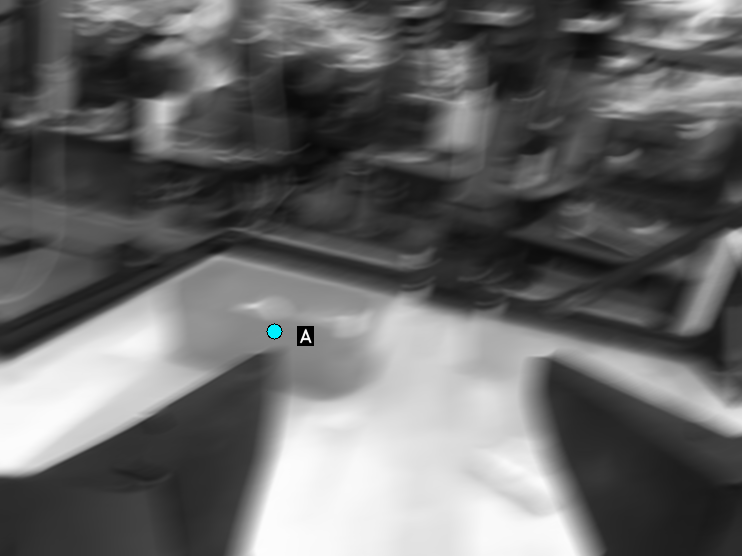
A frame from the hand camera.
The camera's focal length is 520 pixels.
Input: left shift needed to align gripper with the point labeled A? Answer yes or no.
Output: yes
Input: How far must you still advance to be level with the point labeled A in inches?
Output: 11.7 inches
